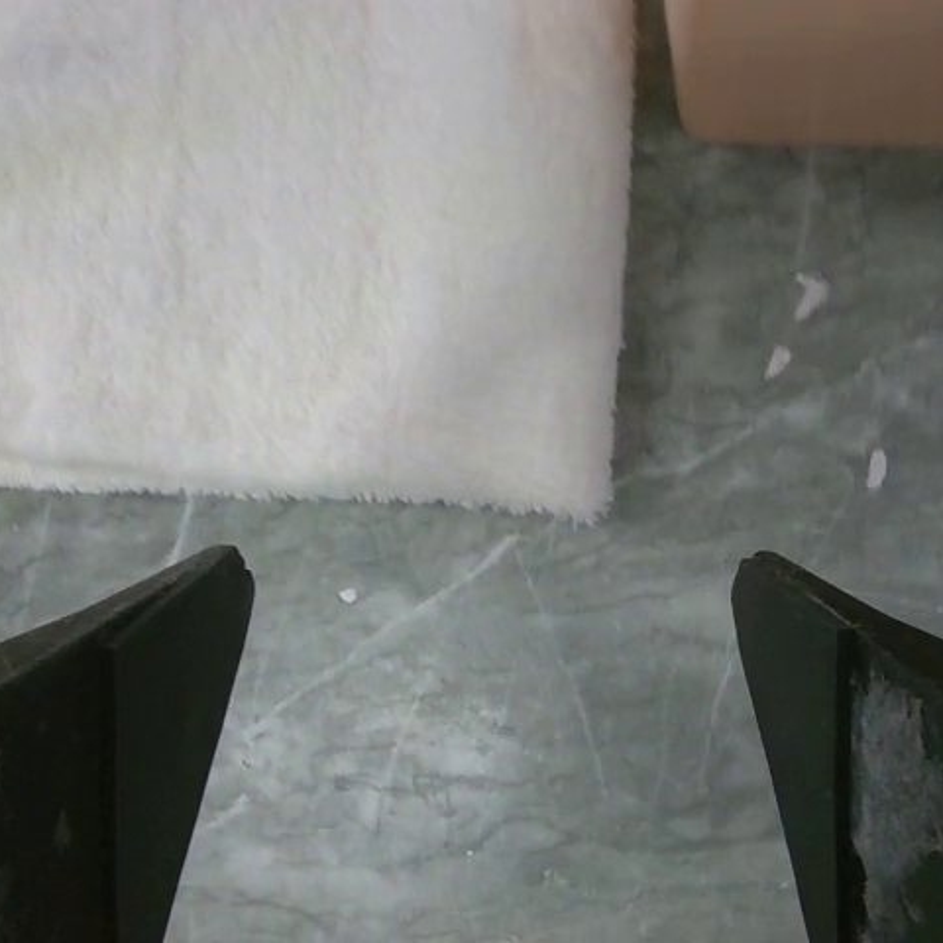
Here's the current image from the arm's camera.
the towel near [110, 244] lateral displacement from the gripper axis - left: 9 centimeters
